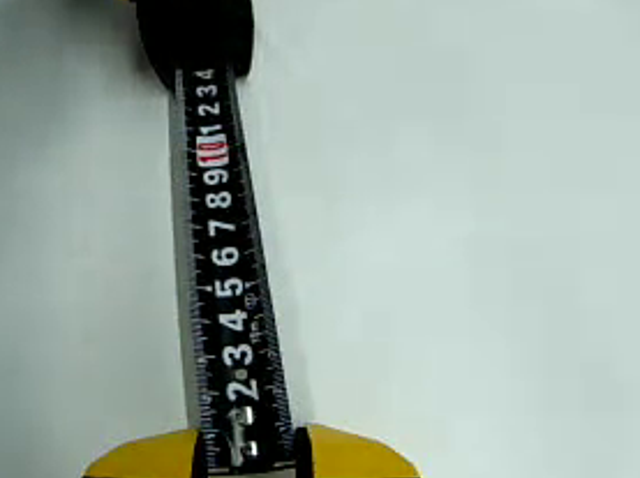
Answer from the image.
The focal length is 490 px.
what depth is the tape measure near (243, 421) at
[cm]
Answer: That's 11.4 cm.
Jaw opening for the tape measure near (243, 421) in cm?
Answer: Maybe 2.5 cm.
